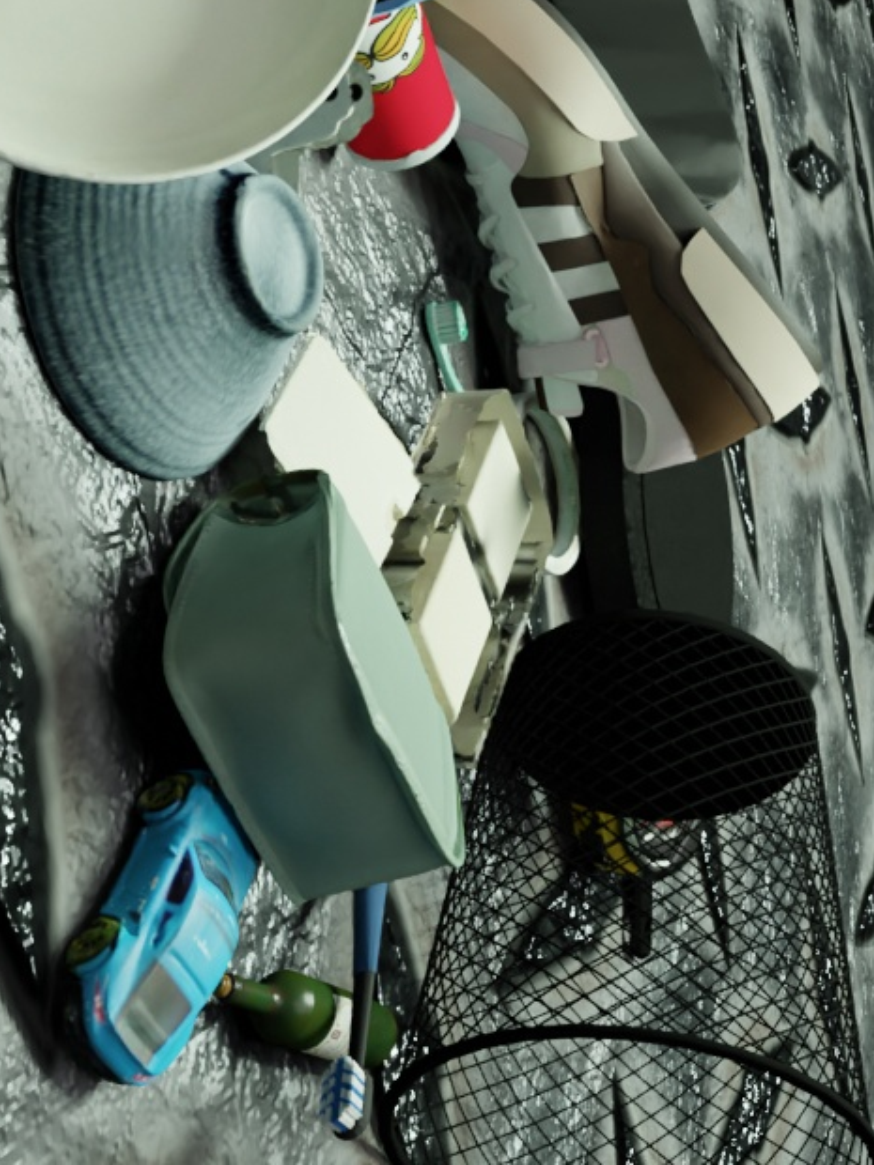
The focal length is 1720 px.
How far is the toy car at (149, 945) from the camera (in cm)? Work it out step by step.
Opposite edges: (223, 801), (97, 1063)
Physical size: about 9.0 cm
Size in pixels = sqrt((223 - 97)^2 + (1063 - 801)^2) = 291 px
Depth = focal length * physical size / size in pixels = 1720 * 9.0 / 291 = 53.2 cm
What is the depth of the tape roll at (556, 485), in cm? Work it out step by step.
Opposite edges: (536, 396), (562, 577)
Physical size: about 9.2 cm
Size in pixels = sqrt((562 - 536)^2 + (577 - 396)^2) = 183 px
Depth = focal length * physical size / size in pixels = 1720 * 9.2 / 183 = 86.5 cm
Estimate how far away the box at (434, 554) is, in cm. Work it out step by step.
Opposite edges: (315, 335), (475, 758)
Physical size: about 18.2 cm
Size in pixels = sqrt((475 - 315)^2 + (758 - 335)^2) = 452 px
Depth = focal length * physical size / size in pixels = 1720 * 18.2 / 452 = 69.3 cm
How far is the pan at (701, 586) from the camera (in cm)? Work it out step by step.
Opposite edges: (644, 477), (644, 953)
Physical size: about 26.5 cm
Size in pixels = 953 - 477 = 476 px
Depth = focal length * physical size / size in pixels = 1720 * 26.5 / 476 = 95.8 cm
